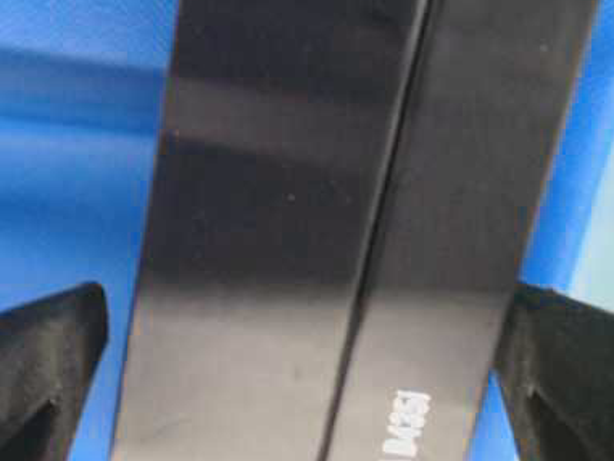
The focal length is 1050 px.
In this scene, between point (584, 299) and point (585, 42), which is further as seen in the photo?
point (584, 299)

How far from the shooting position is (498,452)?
251mm

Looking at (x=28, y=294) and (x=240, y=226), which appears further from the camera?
(x=28, y=294)

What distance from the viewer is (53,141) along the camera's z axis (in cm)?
22.7

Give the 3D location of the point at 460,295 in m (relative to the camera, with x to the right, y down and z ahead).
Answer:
(0.021, 0.009, 0.142)

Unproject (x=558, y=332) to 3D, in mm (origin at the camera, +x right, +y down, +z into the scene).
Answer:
(30, 12, 124)

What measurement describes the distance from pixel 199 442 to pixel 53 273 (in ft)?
0.32

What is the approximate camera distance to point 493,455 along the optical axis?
9.91 inches

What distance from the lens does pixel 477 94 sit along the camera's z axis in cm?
13.3

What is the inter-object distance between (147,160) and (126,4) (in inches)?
1.32

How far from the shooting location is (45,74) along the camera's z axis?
221mm

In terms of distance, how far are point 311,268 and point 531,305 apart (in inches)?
1.15

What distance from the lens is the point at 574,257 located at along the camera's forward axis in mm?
235

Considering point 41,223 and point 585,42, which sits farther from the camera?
point 41,223

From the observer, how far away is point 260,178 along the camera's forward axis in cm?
13.8

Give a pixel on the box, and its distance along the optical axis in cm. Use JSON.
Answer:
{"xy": [324, 274], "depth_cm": 14.1}

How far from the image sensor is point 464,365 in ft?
0.48
